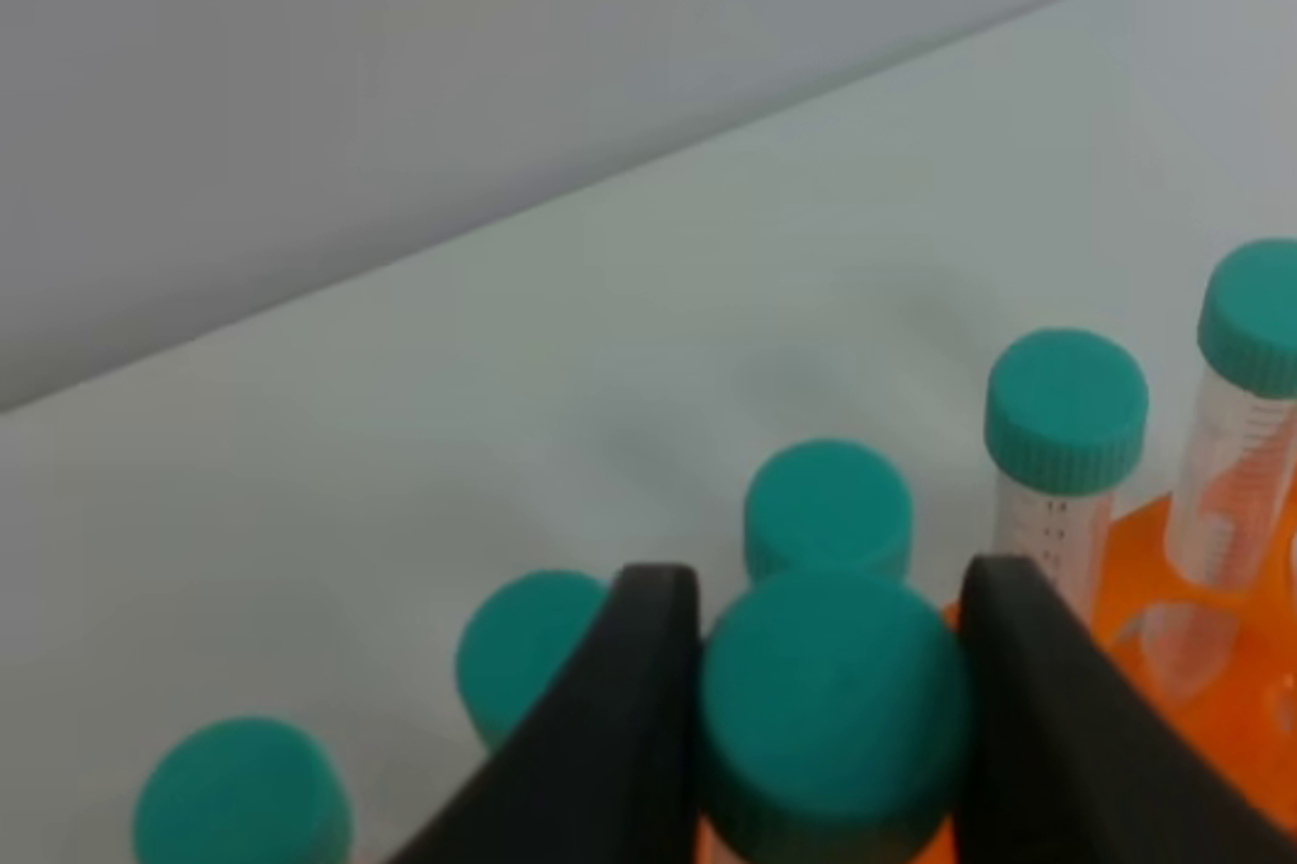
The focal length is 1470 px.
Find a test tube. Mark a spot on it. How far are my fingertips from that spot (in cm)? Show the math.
Where the fingertips would meet: pixel (832, 670), depth ≈ 12.4 cm
Test tube: pixel (1067, 388), depth ≈ 22.1 cm
Forward = object depth - fingertip depth = 22.1 - 12.4 = 9.7 cm
Right of the fingertips ≈ 3.8 cm
Down from the fingertips ≈ -1.9 cm
Total distance = √(forward² + right² + down²) = √(9.7² + 3.8² + (-1.9)²) = 10.6 cm
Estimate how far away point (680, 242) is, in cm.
43.6
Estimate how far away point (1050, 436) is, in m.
0.22
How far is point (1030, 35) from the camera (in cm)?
50.6
